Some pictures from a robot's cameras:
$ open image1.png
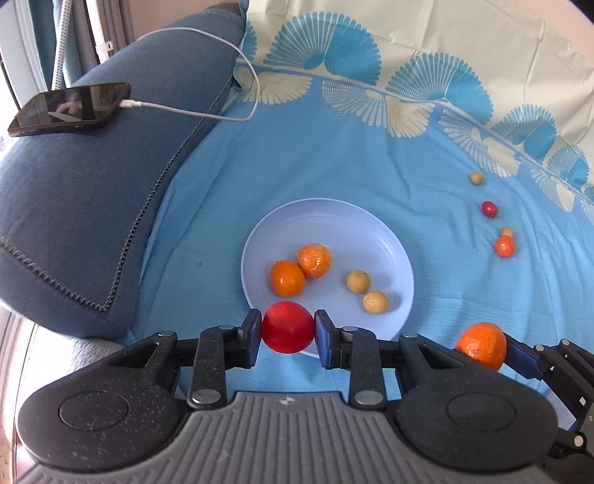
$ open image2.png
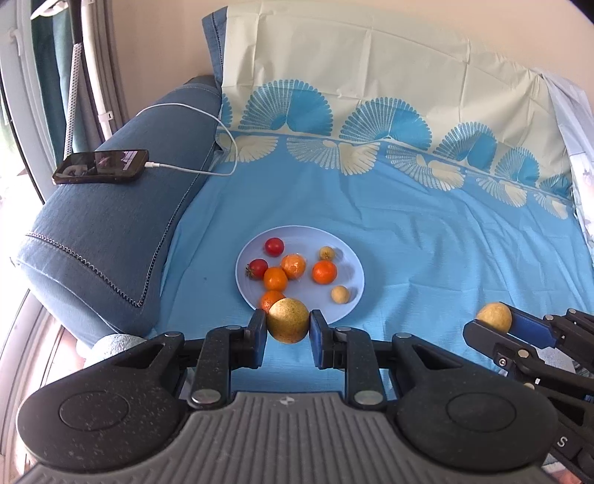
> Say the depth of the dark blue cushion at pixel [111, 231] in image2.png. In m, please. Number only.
0.300
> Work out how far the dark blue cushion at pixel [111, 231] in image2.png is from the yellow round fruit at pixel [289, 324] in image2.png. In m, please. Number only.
0.287
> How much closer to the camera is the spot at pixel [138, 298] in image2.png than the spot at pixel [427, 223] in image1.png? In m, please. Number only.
0.056
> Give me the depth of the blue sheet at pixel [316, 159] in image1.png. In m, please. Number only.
0.415
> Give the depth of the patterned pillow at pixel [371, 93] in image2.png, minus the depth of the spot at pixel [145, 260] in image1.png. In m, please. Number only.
0.367
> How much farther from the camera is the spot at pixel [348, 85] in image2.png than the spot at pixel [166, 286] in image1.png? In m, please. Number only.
0.366
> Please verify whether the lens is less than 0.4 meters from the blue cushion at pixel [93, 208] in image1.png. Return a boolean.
true
